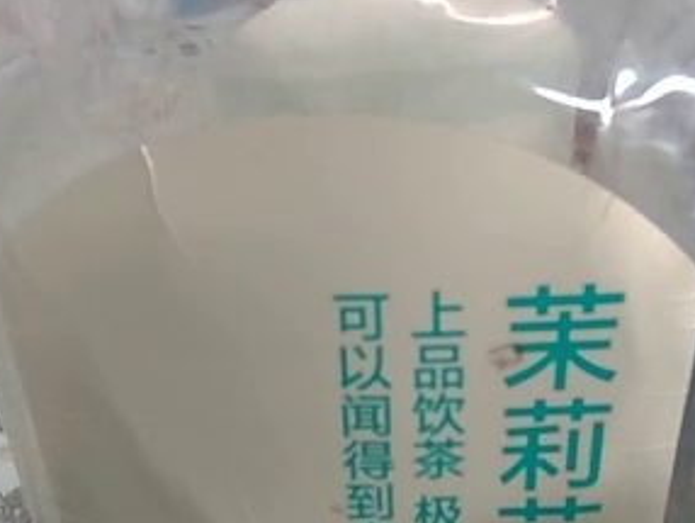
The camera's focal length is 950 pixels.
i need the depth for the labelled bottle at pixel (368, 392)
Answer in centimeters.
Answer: 5.9 cm
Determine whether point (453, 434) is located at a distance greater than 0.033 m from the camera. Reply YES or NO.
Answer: YES
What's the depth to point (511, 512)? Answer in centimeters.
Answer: 6.1 cm
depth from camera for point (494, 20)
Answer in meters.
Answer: 0.056 m
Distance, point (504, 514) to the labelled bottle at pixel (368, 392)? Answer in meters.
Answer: 0.013 m
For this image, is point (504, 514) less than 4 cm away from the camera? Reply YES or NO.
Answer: NO
